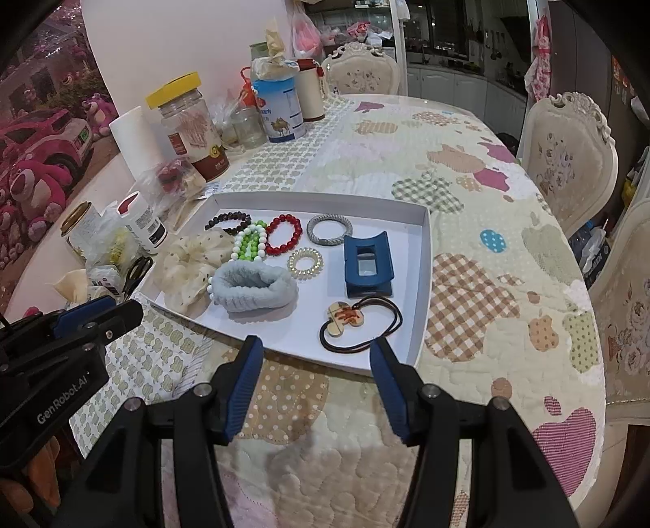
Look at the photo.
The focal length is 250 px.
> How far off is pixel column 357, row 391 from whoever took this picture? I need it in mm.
Around 199 mm.
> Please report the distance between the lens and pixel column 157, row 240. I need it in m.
Around 0.363 m.
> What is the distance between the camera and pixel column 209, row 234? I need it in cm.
Around 31.4 cm.
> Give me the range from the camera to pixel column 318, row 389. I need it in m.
Around 0.206 m.
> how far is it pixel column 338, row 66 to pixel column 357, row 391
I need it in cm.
Around 156.5 cm.
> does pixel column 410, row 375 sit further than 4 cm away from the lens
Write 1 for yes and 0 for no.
1
